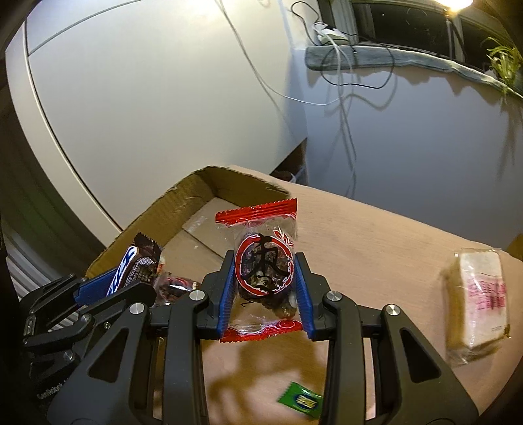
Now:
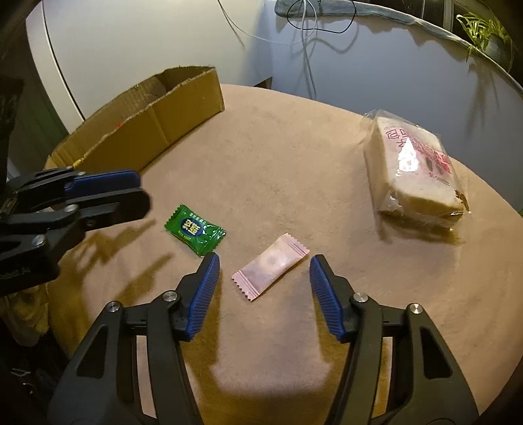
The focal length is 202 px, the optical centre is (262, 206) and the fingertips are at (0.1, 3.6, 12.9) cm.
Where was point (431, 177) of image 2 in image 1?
[491, 316]
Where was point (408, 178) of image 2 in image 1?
[477, 329]
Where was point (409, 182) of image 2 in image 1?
[476, 333]
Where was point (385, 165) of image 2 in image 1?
[463, 325]
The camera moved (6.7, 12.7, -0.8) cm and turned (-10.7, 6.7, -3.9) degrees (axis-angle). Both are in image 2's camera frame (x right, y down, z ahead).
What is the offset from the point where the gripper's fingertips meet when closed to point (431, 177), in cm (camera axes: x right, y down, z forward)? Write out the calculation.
Same point in image 1: (491, 316)
Lens distortion: too large to triangulate
Depth ~ 11.4 cm
Right of the camera ~ 13.1 cm
Down from the camera ~ -2.3 cm
From the fingertips = (right, down, depth) - fingertips = (13.1, -2.3, 11.4) - (0.1, 3.6, 12.9) = (13.0, -5.9, -1.5) cm
Between the fingers? no
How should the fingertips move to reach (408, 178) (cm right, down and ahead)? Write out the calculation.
Same point in image 1: (477, 329)
Lens distortion: too large to triangulate
Depth ~ 11.7 cm
Right of the camera ~ 10.6 cm
Down from the camera ~ -2.0 cm
From the fingertips = (right, down, depth) - fingertips = (10.6, -2.0, 11.7) - (0.1, 3.6, 12.9) = (10.5, -5.6, -1.2) cm
Between the fingers? no
